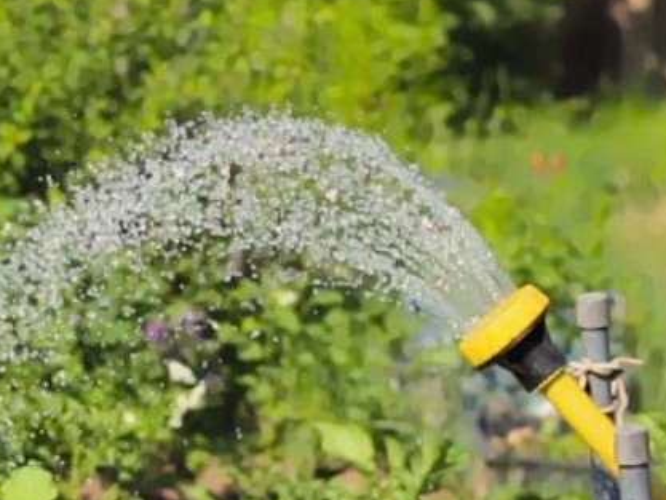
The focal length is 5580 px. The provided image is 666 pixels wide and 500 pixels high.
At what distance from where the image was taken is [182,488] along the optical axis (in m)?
8.49

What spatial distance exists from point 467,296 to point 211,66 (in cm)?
677

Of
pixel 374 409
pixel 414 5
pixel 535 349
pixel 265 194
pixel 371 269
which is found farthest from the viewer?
pixel 414 5

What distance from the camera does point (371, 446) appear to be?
706 centimetres

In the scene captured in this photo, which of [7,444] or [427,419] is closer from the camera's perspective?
[7,444]

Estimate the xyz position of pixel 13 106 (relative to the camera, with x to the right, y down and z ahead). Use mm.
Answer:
(-646, -291, 11270)

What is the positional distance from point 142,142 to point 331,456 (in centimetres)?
117

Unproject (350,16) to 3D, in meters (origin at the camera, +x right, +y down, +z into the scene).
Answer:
(0.05, -0.66, 15.72)

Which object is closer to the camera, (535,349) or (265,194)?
(535,349)

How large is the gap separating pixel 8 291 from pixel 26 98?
4376mm

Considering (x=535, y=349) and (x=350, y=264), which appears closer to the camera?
(x=535, y=349)

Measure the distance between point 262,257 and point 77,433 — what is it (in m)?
1.60

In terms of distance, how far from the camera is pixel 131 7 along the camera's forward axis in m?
12.3

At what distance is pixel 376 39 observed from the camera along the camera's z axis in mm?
16043

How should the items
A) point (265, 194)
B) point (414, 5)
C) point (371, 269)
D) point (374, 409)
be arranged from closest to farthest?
1. point (371, 269)
2. point (265, 194)
3. point (374, 409)
4. point (414, 5)

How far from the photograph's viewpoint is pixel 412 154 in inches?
505

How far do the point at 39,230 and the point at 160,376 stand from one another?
145 cm

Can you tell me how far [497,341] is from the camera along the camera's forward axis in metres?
4.47

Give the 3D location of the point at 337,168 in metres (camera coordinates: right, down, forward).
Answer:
(0.01, -0.09, 5.99)

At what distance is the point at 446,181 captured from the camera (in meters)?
12.7

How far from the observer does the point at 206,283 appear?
30.4 ft

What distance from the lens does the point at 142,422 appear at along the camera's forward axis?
770 cm

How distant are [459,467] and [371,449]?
1.24 metres
